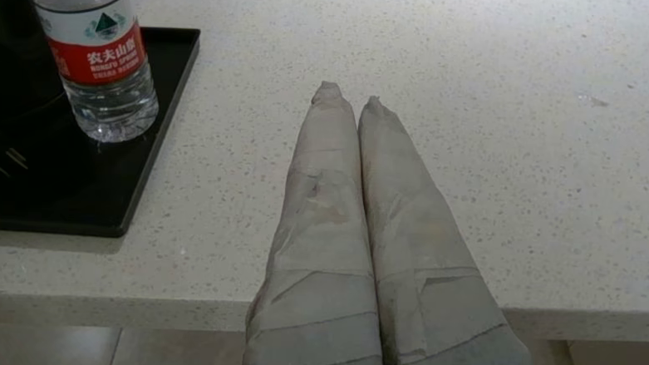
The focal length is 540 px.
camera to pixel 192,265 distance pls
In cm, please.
I'd estimate 35.2 centimetres.
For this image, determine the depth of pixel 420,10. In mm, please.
571 millimetres, roughly.
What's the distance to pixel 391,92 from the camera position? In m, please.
The depth is 0.475 metres.
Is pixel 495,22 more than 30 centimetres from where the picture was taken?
Yes.
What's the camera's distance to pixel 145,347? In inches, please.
Somewhere near 45.2 inches.
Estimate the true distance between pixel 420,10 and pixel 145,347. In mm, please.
~928 millimetres
